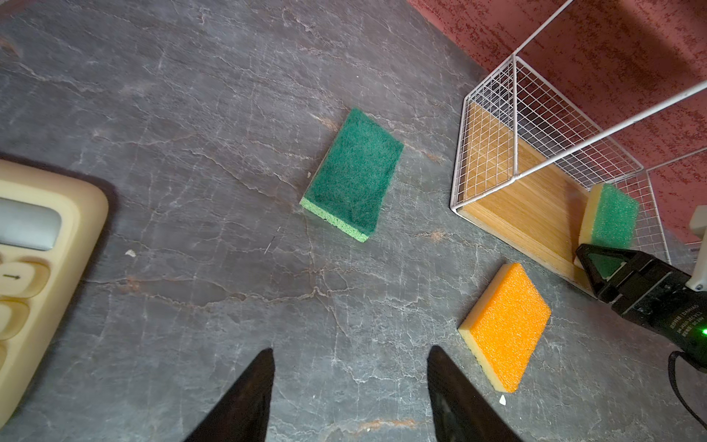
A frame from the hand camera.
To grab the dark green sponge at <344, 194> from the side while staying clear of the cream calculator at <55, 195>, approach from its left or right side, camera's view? right
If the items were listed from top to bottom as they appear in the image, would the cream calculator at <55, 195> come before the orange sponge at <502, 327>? yes
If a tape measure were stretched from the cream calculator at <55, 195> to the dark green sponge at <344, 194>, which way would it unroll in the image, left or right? right
